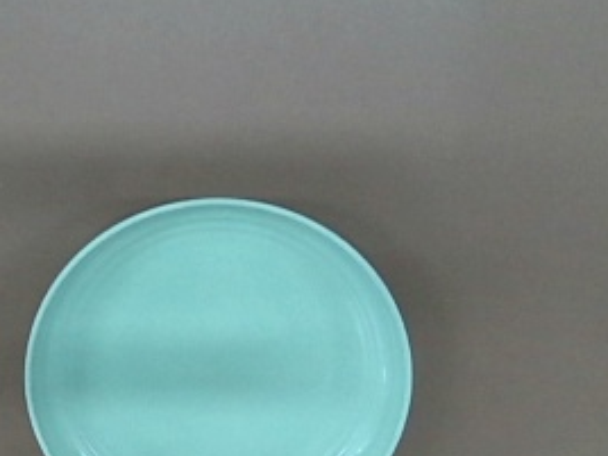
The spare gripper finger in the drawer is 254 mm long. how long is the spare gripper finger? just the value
254 mm

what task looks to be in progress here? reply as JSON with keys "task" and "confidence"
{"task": "unclear, nothing is visibly being manipulated", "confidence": "low"}

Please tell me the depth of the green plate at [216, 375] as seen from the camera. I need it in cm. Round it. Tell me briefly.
I'd say 46cm.

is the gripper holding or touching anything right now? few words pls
nothing visible, gripper not in view

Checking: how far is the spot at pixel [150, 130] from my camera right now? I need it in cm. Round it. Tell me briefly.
Roughly 43cm from the viewpoint.

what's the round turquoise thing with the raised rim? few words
a plate or shallow dish

